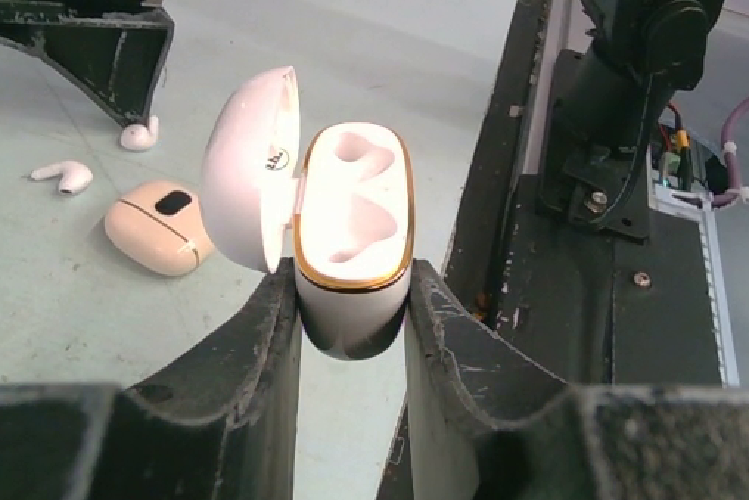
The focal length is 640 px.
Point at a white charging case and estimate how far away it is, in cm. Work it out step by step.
Position in the image: (341, 201)
Edge pixels: (223, 109), (407, 290)
Size in pixels = √((407 − 223)² + (290 − 109)²) = 258 px
True size ≈ 4.8 cm
Distance from the camera = focal length × true size / size in pixels = 640 × 4.8 / 258 = 11.9 cm
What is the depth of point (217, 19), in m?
0.475
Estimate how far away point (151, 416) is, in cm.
4.1
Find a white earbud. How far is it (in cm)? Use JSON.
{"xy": [77, 176], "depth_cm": 32.7}
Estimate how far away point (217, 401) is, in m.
0.070
